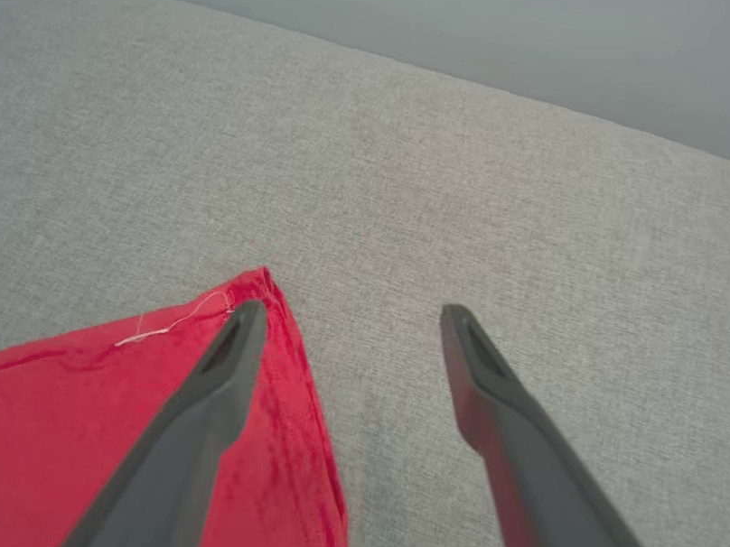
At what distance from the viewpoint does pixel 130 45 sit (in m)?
0.306

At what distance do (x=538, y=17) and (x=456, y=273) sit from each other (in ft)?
1.052

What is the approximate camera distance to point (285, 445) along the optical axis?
211 millimetres

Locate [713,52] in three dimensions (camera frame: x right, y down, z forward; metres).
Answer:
(0.308, -0.196, 0.401)

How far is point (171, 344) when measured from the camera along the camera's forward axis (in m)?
0.222

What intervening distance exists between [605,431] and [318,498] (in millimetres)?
147

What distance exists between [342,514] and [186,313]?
0.412ft

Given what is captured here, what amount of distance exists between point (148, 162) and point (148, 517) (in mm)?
251

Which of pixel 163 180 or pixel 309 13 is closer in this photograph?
pixel 163 180

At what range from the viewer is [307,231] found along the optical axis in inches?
10.05

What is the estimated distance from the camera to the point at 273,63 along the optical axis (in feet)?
1.033

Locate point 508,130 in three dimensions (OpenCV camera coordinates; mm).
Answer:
(97, -98, 310)

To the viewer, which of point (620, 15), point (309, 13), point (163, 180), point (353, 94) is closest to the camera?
point (163, 180)

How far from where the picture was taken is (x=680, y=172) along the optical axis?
0.312 meters

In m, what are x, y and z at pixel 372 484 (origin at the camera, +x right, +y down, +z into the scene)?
(0.003, 0.100, 0.210)

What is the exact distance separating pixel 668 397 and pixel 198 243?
0.267 m

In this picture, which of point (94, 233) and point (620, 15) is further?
point (620, 15)

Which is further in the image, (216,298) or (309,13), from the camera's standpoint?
(309,13)

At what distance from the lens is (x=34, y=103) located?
0.902 feet

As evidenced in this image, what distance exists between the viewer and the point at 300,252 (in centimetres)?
25.0

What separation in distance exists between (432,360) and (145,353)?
14.8cm

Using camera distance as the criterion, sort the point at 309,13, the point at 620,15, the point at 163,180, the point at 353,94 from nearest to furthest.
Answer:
the point at 163,180
the point at 353,94
the point at 620,15
the point at 309,13

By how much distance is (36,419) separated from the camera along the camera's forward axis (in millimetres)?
205
